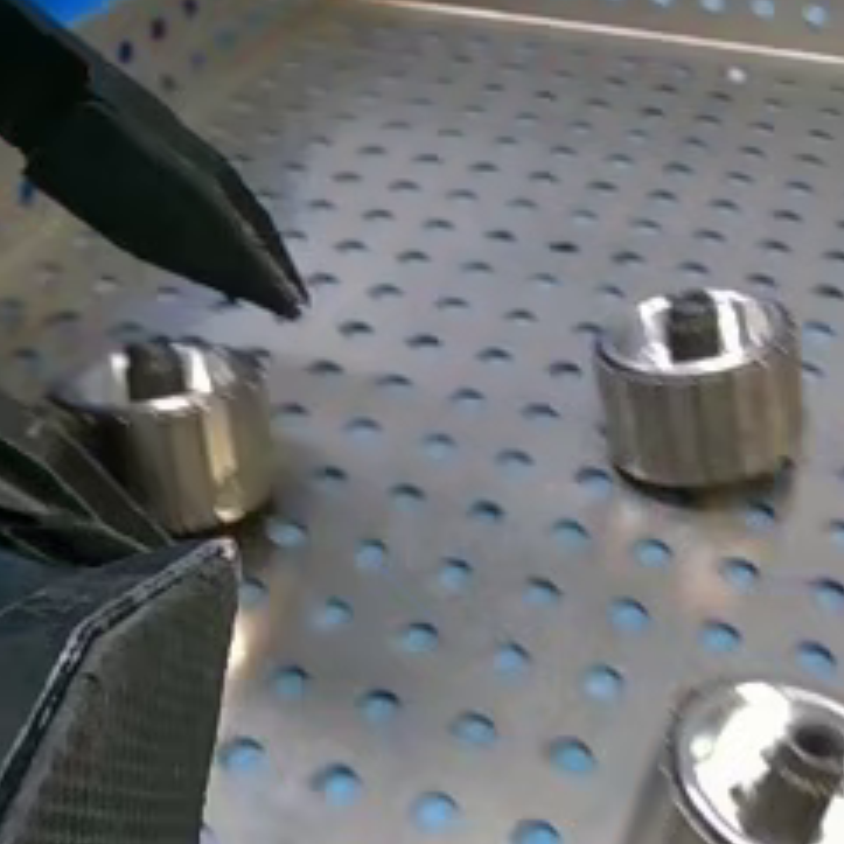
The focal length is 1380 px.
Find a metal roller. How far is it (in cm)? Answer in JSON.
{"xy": [702, 365], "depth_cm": 23.3}
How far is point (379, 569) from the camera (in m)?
0.226
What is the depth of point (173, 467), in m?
0.219
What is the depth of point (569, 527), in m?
0.236
